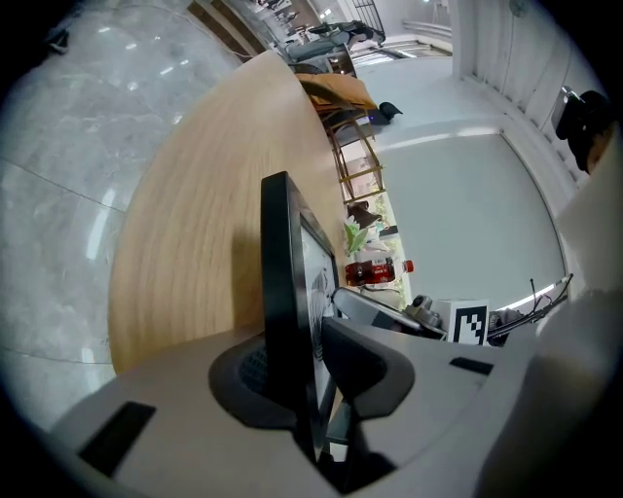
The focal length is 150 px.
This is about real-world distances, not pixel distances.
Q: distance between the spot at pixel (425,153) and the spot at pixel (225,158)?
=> roughly 189.1 cm
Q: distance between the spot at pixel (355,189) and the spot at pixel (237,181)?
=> roughly 138.0 cm
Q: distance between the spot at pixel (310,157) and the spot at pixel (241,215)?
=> roughly 25.3 cm
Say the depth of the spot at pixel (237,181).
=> Its depth is about 9.9 cm.
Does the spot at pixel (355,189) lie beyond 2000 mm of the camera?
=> no
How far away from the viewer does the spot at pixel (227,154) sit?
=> Roughly 9.2 cm from the viewpoint.
